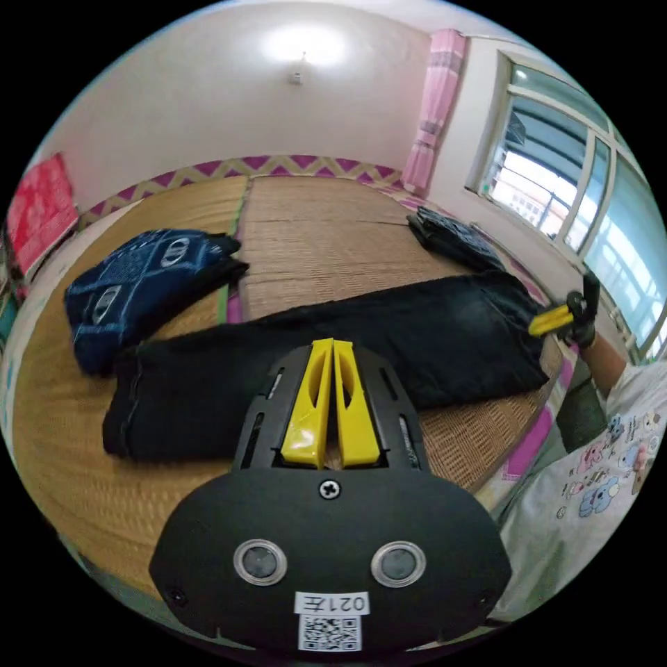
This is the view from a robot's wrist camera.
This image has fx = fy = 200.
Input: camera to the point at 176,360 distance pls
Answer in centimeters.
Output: ~20 centimeters
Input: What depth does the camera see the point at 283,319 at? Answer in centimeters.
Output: ~28 centimeters
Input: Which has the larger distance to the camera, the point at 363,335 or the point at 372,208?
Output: the point at 372,208
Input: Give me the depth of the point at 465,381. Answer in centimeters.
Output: ~26 centimeters
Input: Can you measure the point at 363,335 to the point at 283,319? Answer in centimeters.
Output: ~12 centimeters
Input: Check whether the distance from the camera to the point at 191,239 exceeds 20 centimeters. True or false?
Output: true
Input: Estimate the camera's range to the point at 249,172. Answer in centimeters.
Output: ~119 centimeters
